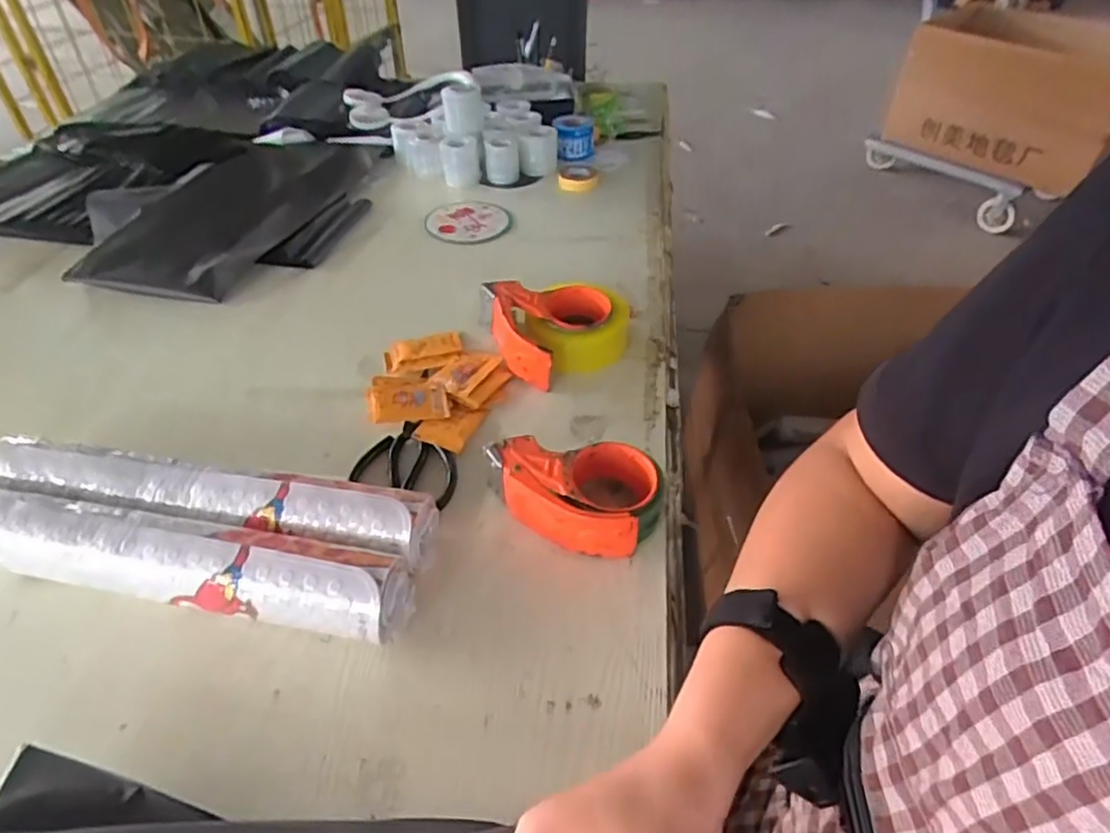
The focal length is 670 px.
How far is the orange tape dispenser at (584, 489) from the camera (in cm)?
60.5
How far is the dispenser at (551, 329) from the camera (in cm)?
81.1
